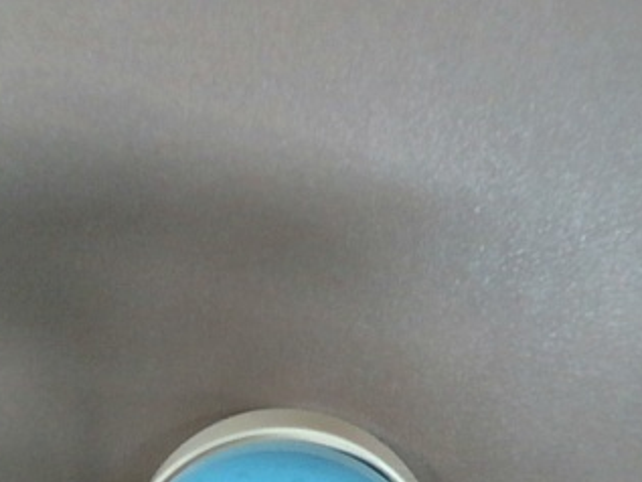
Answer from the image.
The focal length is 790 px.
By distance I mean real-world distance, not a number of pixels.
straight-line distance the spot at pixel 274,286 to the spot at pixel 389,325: 0.02 metres
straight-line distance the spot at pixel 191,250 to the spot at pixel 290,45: 0.04 metres
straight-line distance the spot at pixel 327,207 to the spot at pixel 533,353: 0.05 metres
